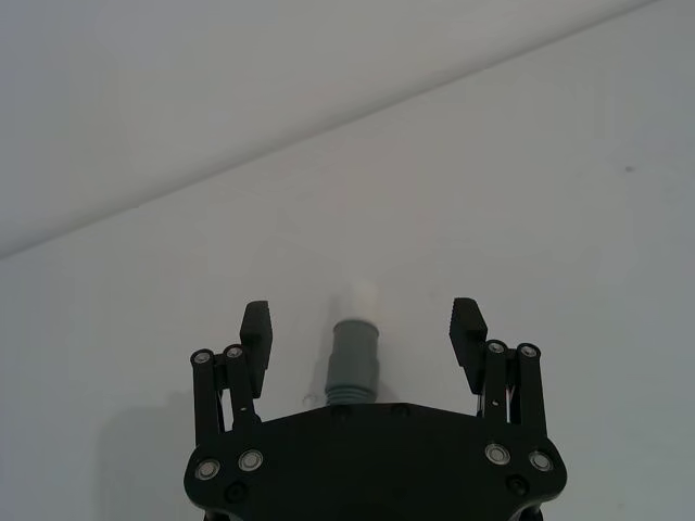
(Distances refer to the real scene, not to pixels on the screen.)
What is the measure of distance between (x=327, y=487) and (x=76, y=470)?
0.738ft

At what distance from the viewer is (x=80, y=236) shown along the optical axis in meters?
0.36

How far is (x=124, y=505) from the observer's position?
0.754 ft

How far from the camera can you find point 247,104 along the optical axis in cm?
36.1

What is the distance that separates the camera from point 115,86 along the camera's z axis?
300 millimetres

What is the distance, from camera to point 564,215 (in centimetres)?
30.7

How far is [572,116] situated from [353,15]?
0.674ft

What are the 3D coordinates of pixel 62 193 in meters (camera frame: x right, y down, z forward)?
(-0.230, -0.048, 0.340)

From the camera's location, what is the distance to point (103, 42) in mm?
278

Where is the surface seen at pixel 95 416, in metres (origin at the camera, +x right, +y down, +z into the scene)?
(-0.158, 0.101, 0.263)

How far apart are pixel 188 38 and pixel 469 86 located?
0.25 meters

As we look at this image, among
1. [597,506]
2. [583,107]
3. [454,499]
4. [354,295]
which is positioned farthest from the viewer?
[583,107]

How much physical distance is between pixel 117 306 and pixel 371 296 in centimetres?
18.7

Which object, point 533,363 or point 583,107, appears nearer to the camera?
point 533,363

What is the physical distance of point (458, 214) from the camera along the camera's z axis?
32.0 centimetres

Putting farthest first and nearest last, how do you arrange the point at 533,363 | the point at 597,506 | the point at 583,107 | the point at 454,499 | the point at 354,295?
the point at 583,107, the point at 354,295, the point at 597,506, the point at 533,363, the point at 454,499

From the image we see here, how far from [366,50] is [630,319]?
11.55 inches

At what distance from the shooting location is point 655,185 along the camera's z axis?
313 millimetres

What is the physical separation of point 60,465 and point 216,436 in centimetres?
20.9

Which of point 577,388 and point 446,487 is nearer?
point 446,487

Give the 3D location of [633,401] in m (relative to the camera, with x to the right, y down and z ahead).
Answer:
(0.153, 0.079, 0.228)

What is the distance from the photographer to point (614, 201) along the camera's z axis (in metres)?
0.31
